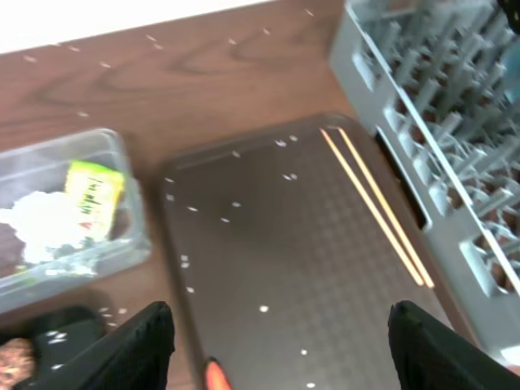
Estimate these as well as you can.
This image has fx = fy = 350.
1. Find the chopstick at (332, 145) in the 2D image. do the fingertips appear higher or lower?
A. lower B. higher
A
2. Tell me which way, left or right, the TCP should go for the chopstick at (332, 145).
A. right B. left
A
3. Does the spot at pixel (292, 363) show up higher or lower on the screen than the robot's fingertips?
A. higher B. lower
B
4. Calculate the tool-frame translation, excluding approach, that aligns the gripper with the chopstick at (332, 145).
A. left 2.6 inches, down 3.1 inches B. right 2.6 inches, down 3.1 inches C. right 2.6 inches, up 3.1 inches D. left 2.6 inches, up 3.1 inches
B
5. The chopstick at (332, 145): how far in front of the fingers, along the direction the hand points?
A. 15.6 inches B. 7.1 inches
A
